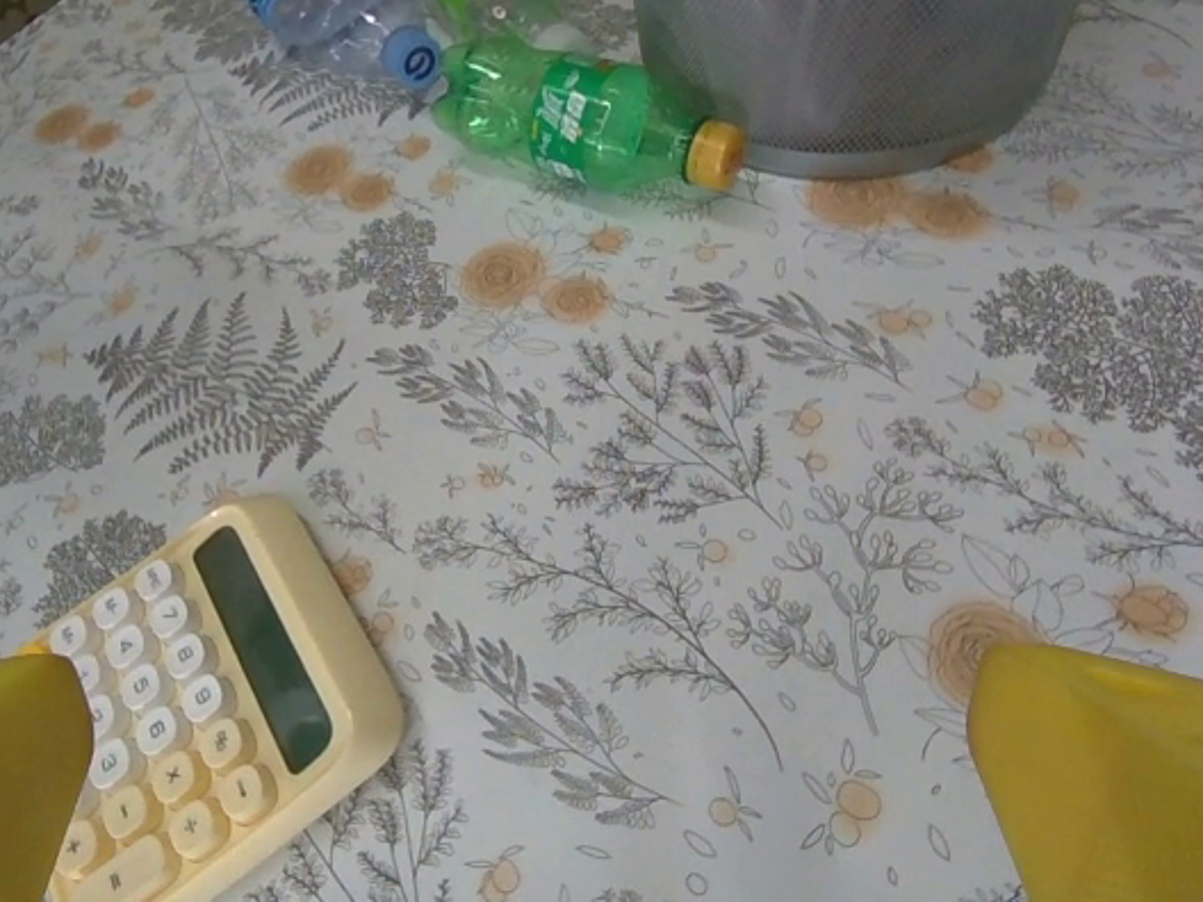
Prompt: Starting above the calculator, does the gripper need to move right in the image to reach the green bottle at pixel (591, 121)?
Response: Yes.

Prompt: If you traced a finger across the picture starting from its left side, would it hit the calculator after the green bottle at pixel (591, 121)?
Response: No.

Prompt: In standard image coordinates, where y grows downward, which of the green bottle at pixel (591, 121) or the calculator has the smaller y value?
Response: The green bottle.

